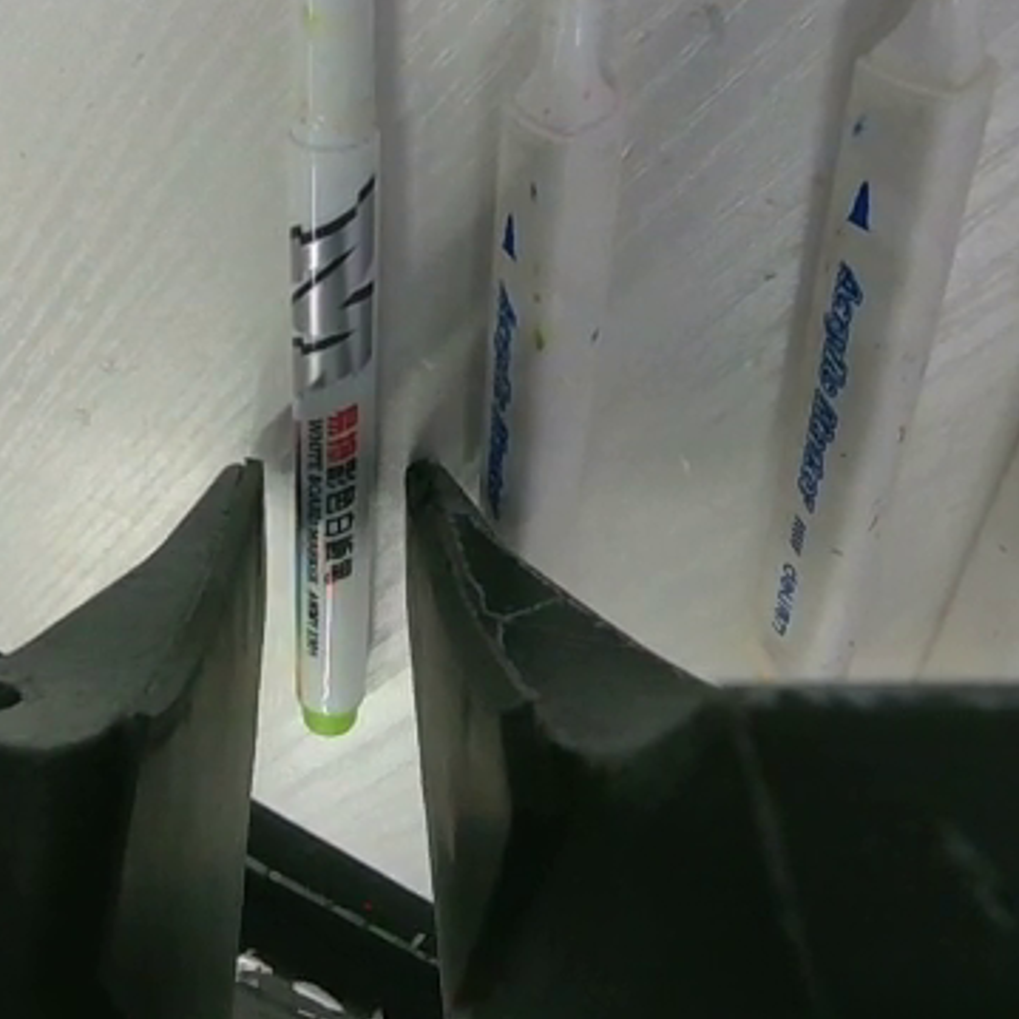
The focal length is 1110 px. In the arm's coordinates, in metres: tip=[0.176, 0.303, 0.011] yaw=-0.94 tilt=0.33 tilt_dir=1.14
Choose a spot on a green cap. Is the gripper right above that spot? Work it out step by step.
Green cap: at (327, 725)
Going straight down, the gripper lands at: (335, 477)
Offset right in the picture ≈ 0.000 m
Offset up in the picture ≈ -0.044 m
Picture right, in the arm's axes = (cos(yaw), sin(yaw)) = (cos(-0.94), sin(-0.94)) = (0.590, -0.808)
Picture up, in the arm's axes = (-sin(yaw), cos(yaw)) = (0.808, 0.590)
Move = offset right × picture right + offset up × picture up = 0.000 × (0.590, -0.808) + (-0.044) × (0.808, 0.590) = (-0.036, -0.026) m
Goal = tip + move = (0.176, 0.303) + (-0.036, -0.026) = (0.140, 0.277) m
Distance to move = √((-0.036)² + (-0.026)²) = 0.044 m
Lined up (within 0.02 m)? 0.044 ≥ 0.02, so no
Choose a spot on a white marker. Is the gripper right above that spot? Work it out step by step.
White marker: at (921, 100)
Going straight down, the gripper lands at: (335, 477)
Offset right in the picture ≈ 0.056 m
Offset up in the picture ≈ 0.061 m
Picture right, in the arm's axes = (cos(yaw), sin(yaw)) = (cos(-0.94), sin(-0.94)) = (0.590, -0.808)
Picture up, in the arm's axes = (-sin(yaw), cos(yaw)) = (0.808, 0.590)
Move = offset right × picture right + offset up × picture up = 0.056 × (0.590, -0.808) + 0.061 × (0.808, 0.590) = (0.082, -0.009) m
Goal = tip + move = (0.176, 0.303) + (0.082, -0.009) = (0.258, 0.294) m
Distance to move = √(0.082² + (-0.009)²) = 0.082 m
Lined up (within 0.02 m)? 0.082 ≥ 0.02, so no
